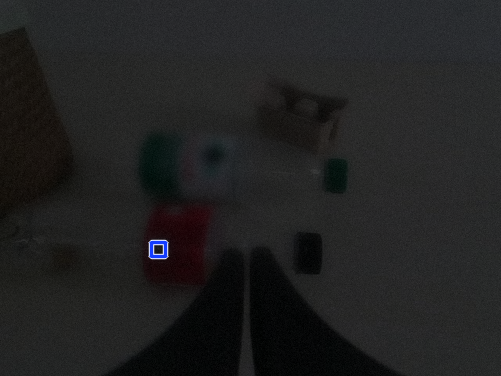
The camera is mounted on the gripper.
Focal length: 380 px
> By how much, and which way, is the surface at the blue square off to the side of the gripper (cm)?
left by 6.4
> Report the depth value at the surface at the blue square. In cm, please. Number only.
28.0
